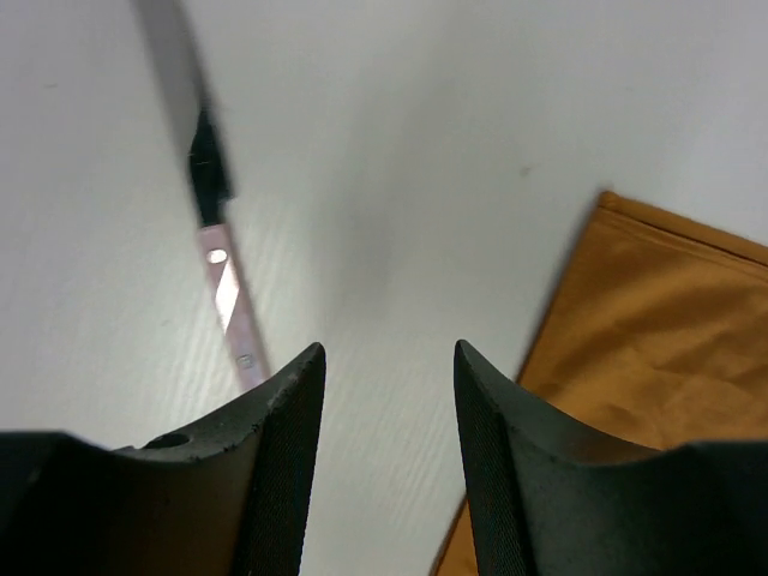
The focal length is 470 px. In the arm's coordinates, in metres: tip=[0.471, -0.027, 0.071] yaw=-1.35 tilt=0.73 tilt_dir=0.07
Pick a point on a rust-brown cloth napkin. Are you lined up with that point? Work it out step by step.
Rust-brown cloth napkin: at (649, 351)
Spot straight below the gripper: (369, 312)
Error right in the picture ≈ 0.135 m
Error up in the picture ≈ -0.024 m
Picture right, in the arm's axes = (cos(yaw), sin(yaw)) = (cos(-1.35), sin(-1.35)) = (0.219, -0.976)
Picture up, in the arm's axes = (-sin(yaw), cos(yaw)) = (0.976, 0.219)
Move = error right · picture right + error up · picture up = 0.135 · (0.219, -0.976) + (-0.024) · (0.976, 0.219) = (0.006, -0.137) m
New position = tip + move = (0.471, -0.027) + (0.006, -0.137) = (0.477, -0.164) m
Distance to move = √(0.006² + (-0.137)²) = 0.137 m
Lined up (within 0.02 m)? 0.137 ≥ 0.02, so no
